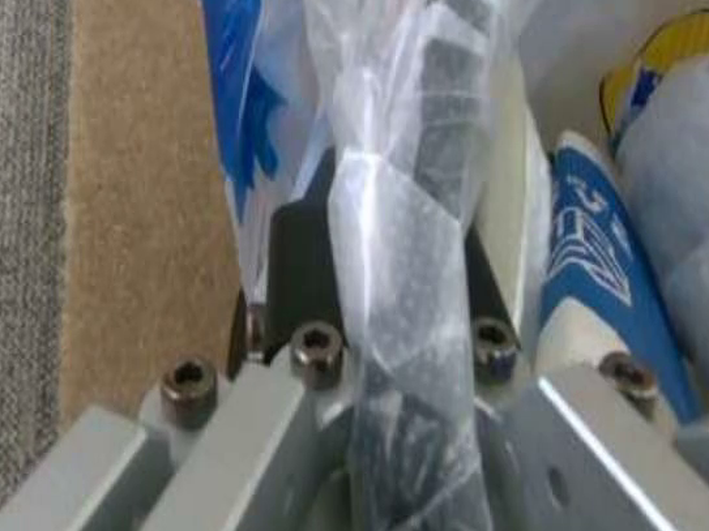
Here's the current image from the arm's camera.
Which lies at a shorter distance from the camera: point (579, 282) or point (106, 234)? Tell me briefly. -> Between point (579, 282) and point (106, 234), the one more in the foreground is point (579, 282).
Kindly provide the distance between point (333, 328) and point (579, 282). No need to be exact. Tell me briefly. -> As the crow flies, point (333, 328) to point (579, 282) is 6 centimeters.
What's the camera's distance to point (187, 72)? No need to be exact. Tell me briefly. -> The camera sees point (187, 72) at a depth of 41 centimeters.
